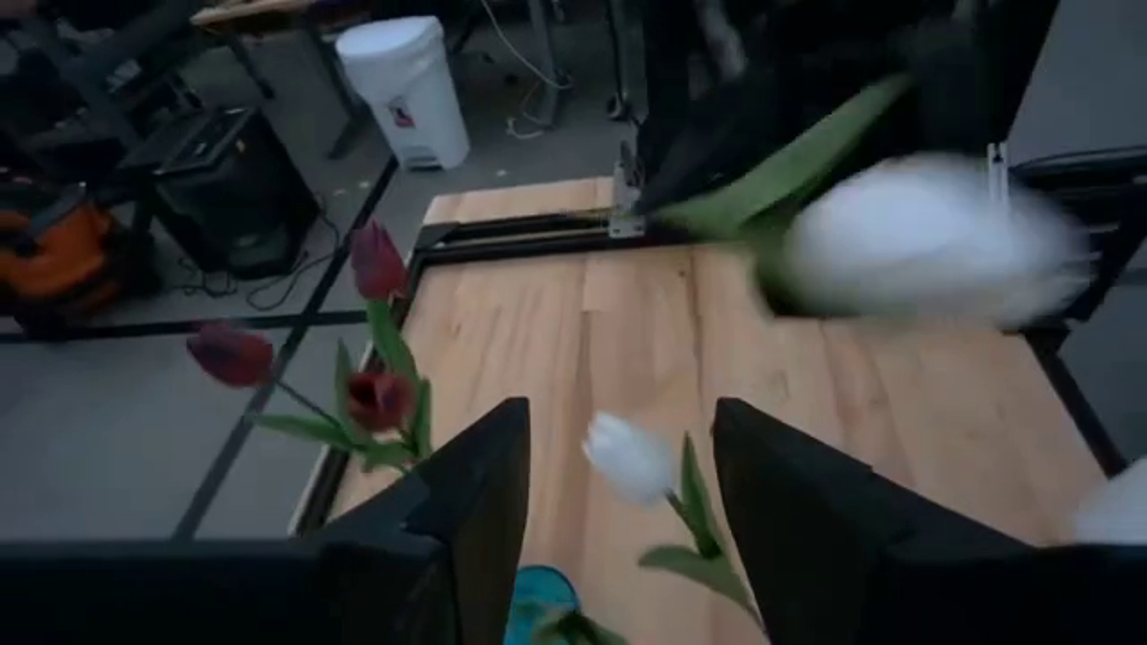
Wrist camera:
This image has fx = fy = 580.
Q: Would pulling the maroon tulips at <379, 260> to the left bring it closer to the centre of the photo?
A: no
Q: If you covered the half of the photo that does show the maroon tulips at <379, 260>, which half would stay visible, left or right?
A: right
